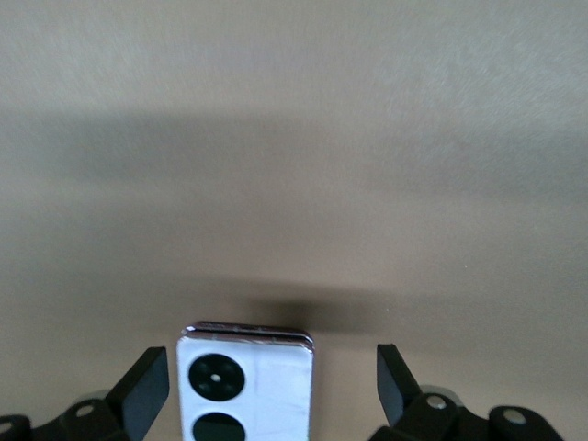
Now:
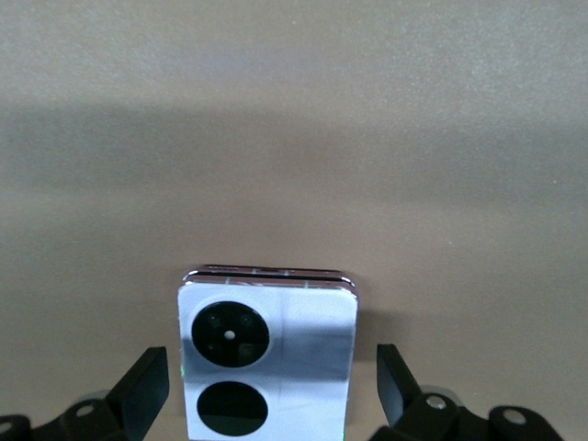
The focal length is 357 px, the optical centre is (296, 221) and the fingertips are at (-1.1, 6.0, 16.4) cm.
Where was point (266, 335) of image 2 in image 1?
[242, 378]
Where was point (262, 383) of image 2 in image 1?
[241, 414]
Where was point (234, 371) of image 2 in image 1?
[219, 404]
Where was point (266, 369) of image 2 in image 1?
[244, 404]
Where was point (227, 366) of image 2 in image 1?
[214, 400]
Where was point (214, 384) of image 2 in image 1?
[204, 414]
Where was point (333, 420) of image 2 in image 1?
out of view
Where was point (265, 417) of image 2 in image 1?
[245, 439]
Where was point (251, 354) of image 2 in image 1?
[231, 391]
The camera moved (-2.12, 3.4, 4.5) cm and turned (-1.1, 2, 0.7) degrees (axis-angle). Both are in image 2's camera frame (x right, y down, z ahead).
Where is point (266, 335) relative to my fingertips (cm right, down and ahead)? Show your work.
In image 1: (242, 378)
Lens distortion: small
With the camera's turn undone = (242, 378) rotated by (1.1, -2, -0.7) degrees = (232, 371)
Parallax in y = 371 - 335 = 36 px
Pixels from centre = 371 - 221 = 150 px
Depth = (focal length * move down - pixels from centre * move ahead) / parallax = (357 * 3.4 - 150 * 4.5) / 36 = (1213.8 - 675) / 36 = 538.8 / 36 = 15.0 cm
Right of the camera = (x - centre x) * depth / focal length = (266 - 296) * 15.0 / 357 = -1.3 cm
Down from the camera = (y - centre y) * depth / focal length = (335 - 221) * 15.0 / 357 = 4.8 cm
Offset = (right, down, depth) - fingertips = (-1.3, 4.8, 15.0) - (-1.1, 6.0, 16.4) = (-0.2, -1.2, -1.4) cm
Would closing now pinch that exact spot? maybe
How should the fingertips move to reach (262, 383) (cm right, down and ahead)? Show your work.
In image 1: (241, 414)
Lens distortion: small
With the camera's turn undone = (241, 414) rotated by (1.1, -2, -0.7) degrees = (231, 407)
Parallax in x = 231 - 262 = -31 px
Pixels from centre = 231 - 296 = -65 px
Depth = (focal length * move right - pixels from centre * move ahead) / parallax = (357 * (-2.12) - (-65) * 4.5) / (-31) = (-756.84 - (-292.5)) / (-31) = -464.34 / (-31) = 15.0 cm
Right of the camera = (x - centre x) * depth / focal length = (262 - 296) * 15.0 / 357 = -1.4 cm
Down from the camera = (y - centre y) * depth / focal length = (383 - 221) * 15.0 / 357 = 6.8 cm
Offset = (right, down, depth) - fingertips = (-1.4, 6.8, 15.0) - (-1.1, 6.0, 16.4) = (-0.3, 0.8, -1.4) cm
Would closing now pinch that exact spot? yes
